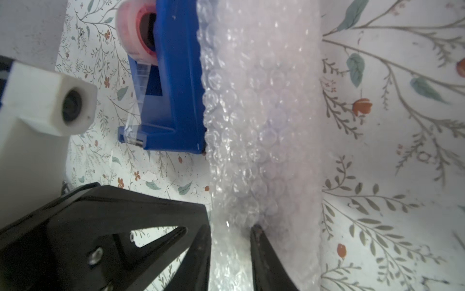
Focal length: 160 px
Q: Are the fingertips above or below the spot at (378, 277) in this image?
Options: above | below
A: above
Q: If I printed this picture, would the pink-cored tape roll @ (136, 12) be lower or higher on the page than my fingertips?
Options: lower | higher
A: higher
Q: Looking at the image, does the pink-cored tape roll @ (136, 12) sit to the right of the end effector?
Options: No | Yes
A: No
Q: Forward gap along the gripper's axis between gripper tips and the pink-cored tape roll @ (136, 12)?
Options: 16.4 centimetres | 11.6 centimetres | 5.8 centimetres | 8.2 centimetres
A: 8.2 centimetres
